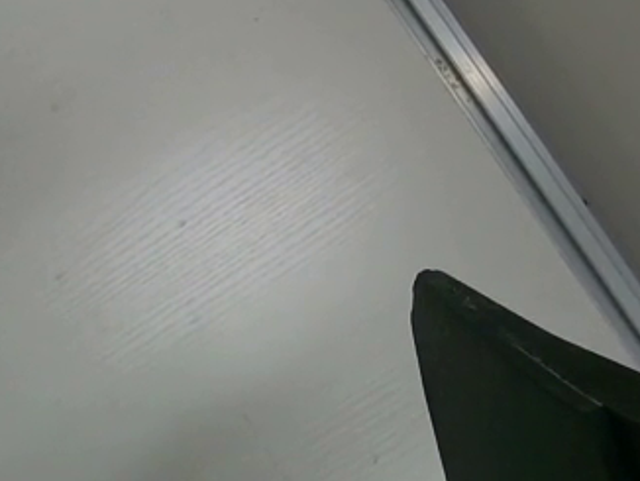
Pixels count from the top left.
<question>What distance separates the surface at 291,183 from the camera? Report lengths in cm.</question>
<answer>Roughly 41.6 cm.</answer>
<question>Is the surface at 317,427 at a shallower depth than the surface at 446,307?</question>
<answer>No.</answer>
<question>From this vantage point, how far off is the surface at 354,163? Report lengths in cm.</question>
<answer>Roughly 42.2 cm.</answer>
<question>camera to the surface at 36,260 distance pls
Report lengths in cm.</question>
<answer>Roughly 39.3 cm.</answer>
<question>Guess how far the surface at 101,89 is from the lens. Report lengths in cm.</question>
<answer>Roughly 40.7 cm.</answer>
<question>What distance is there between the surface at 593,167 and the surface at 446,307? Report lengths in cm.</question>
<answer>Roughly 34.8 cm.</answer>
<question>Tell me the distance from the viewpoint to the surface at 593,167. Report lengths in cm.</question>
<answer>Roughly 45.0 cm.</answer>
